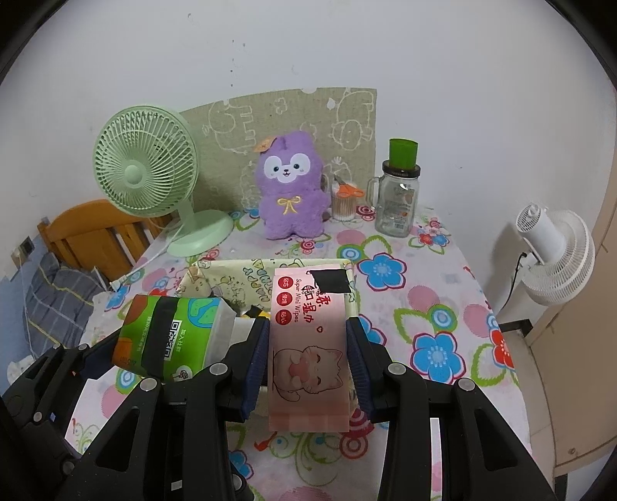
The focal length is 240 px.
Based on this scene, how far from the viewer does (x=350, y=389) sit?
106 mm

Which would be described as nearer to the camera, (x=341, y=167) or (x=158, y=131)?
(x=158, y=131)

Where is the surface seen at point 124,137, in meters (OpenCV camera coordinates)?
(-0.290, -0.202, 0.253)

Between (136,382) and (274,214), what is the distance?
1.228 feet

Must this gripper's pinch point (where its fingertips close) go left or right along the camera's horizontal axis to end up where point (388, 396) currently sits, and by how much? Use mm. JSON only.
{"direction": "right", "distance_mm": 26}

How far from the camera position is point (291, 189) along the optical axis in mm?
422

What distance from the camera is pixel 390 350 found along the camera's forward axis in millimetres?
269

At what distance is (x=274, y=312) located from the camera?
0.401 ft

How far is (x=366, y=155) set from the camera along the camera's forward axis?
0.478 meters

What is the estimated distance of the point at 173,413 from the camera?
6.1cm

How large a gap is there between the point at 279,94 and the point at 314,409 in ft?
1.712

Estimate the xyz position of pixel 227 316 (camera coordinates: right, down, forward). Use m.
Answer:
(-0.043, 0.029, 0.123)

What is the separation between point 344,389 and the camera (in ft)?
0.337

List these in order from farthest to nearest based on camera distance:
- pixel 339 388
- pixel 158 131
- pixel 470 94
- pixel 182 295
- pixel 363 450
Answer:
pixel 470 94, pixel 158 131, pixel 182 295, pixel 363 450, pixel 339 388

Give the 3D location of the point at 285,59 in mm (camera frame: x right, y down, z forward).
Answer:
(-44, -412, 346)

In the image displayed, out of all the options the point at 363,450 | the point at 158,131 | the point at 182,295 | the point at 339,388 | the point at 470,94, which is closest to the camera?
the point at 339,388

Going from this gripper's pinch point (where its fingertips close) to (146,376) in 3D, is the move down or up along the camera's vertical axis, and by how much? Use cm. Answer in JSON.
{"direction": "down", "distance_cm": 2.4}

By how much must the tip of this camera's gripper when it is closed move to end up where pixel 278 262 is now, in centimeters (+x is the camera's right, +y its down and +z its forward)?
(-3.3, -3.8, 13.7)

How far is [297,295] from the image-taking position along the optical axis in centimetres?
12.7

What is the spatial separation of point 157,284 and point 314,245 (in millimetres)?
316

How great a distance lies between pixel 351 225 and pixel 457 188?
12.28 inches

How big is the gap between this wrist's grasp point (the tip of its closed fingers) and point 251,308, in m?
0.189

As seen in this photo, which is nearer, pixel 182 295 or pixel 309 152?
pixel 182 295

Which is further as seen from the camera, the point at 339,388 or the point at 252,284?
the point at 252,284

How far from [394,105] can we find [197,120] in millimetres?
440

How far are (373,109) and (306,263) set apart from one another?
1.250 ft

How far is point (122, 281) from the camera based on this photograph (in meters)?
0.399
